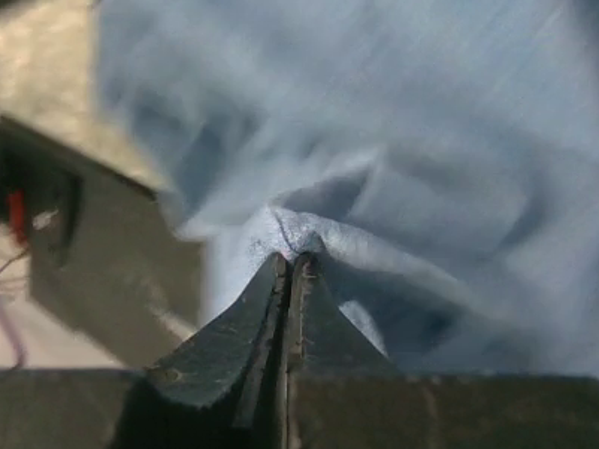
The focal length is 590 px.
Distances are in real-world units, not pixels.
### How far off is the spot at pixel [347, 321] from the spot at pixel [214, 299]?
237mm.

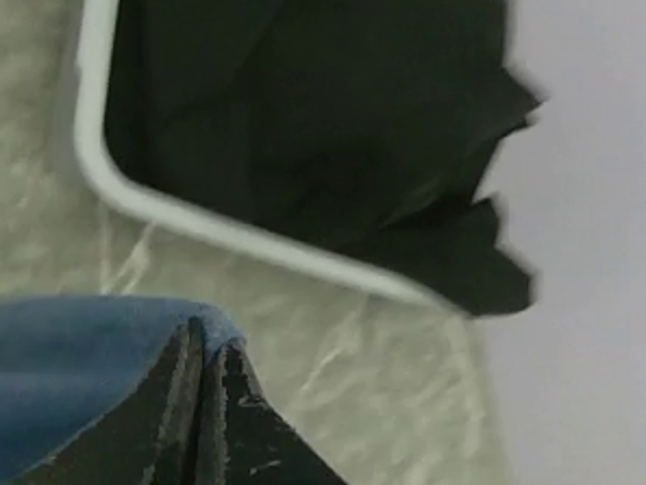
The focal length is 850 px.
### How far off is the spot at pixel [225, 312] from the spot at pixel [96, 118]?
219mm.

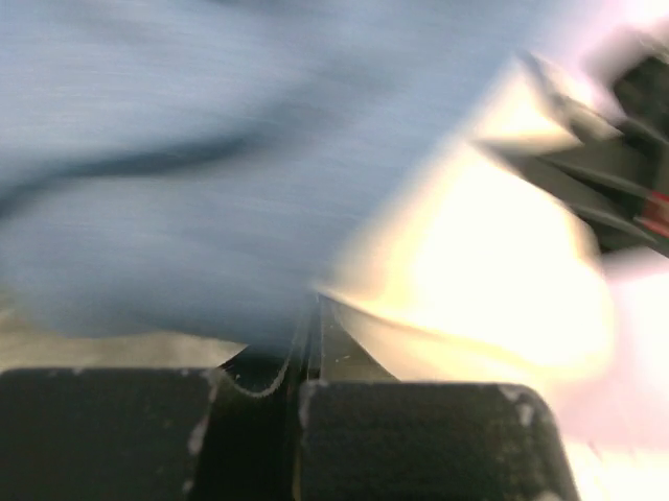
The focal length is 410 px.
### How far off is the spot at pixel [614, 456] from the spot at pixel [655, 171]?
404mm.

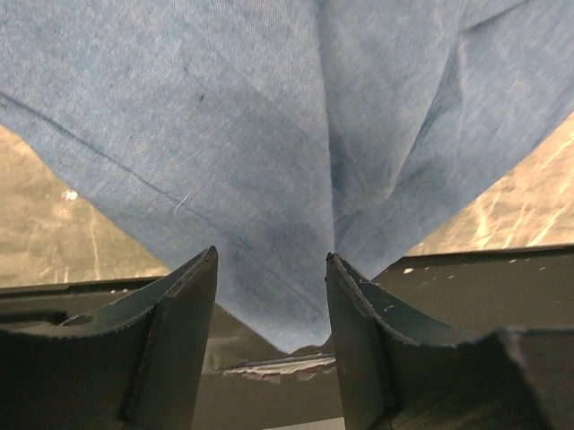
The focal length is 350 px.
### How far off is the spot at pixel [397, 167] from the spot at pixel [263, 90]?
83mm.

